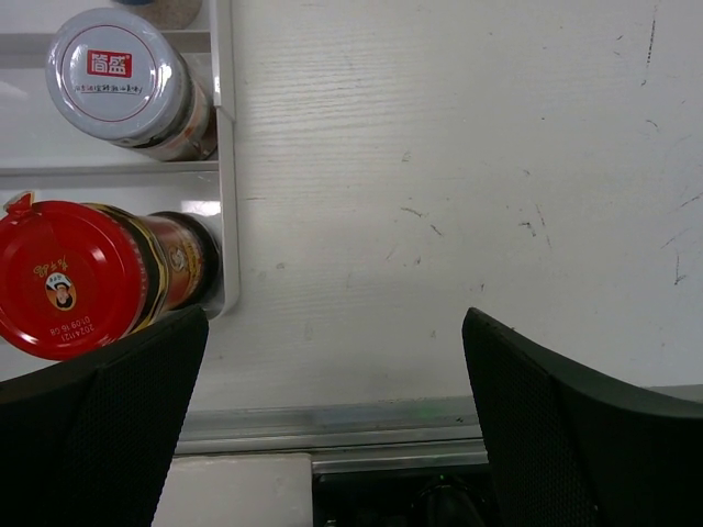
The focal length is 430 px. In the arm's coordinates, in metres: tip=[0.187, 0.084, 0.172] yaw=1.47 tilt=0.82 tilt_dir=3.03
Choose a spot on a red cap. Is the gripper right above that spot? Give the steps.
Red cap: pixel (71, 269)
Going straight down, the gripper lands at: (341, 276)
Gap right in the image ~ -0.102 m
Gap up in the image ~ 0.014 m
Image right, in the arm's axes = (cos(yaw), sin(yaw)) = (cos(1.47), sin(1.47)) = (0.101, 0.995)
Image up, in the arm's axes = (-sin(yaw), cos(yaw)) = (-0.995, 0.101)
Move = gap right * image right + gap up * image up = -0.102 * (0.101, 0.995) + 0.014 * (-0.995, 0.101) = (-0.024, -0.100) m
New position = tip + move = (0.187, 0.084) + (-0.024, -0.100) = (0.163, -0.016) m
Length of the move = sqrt((-0.024)**2 + (-0.100)**2) = 0.103 m
Lined up (within 0.02 m)? 0.103 >= 0.02, so no
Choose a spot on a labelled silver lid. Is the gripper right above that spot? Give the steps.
Labelled silver lid: pixel (115, 76)
Going straight down, the gripper lands at: (341, 276)
Gap right in the image ~ -0.106 m
Gap up in the image ~ 0.103 m
Image right, in the arm's axes = (cos(yaw), sin(yaw)) = (cos(1.47), sin(1.47)) = (0.101, 0.995)
Image up, in the arm's axes = (-sin(yaw), cos(yaw)) = (-0.995, 0.101)
Move = gap right * image right + gap up * image up = -0.106 * (0.101, 0.995) + 0.103 * (-0.995, 0.101) = (-0.113, -0.095) m
New position = tip + move = (0.187, 0.084) + (-0.113, -0.095) = (0.074, -0.011) m
Length of the move = sqrt((-0.113)**2 + (-0.095)**2) = 0.148 m
Lined up (within 0.02 m)? 0.148 >= 0.02, so no
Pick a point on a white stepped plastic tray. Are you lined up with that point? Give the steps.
White stepped plastic tray: pixel (49, 158)
Going straight down, the gripper lands at: (341, 276)
Gap right in the image ~ -0.203 m
Gap up in the image ~ 0.081 m
Image right, in the arm's axes = (cos(yaw), sin(yaw)) = (cos(1.47), sin(1.47)) = (0.101, 0.995)
Image up, in the arm's axes = (-sin(yaw), cos(yaw)) = (-0.995, 0.101)
Move = gap right * image right + gap up * image up = -0.203 * (0.101, 0.995) + 0.081 * (-0.995, 0.101) = (-0.101, -0.194) m
New position = tip + move = (0.187, 0.084) + (-0.101, -0.194) = (0.086, -0.110) m
Length of the move = sqrt((-0.101)**2 + (-0.194)**2) = 0.219 m
Lined up (within 0.02 m)? 0.219 >= 0.02, so no
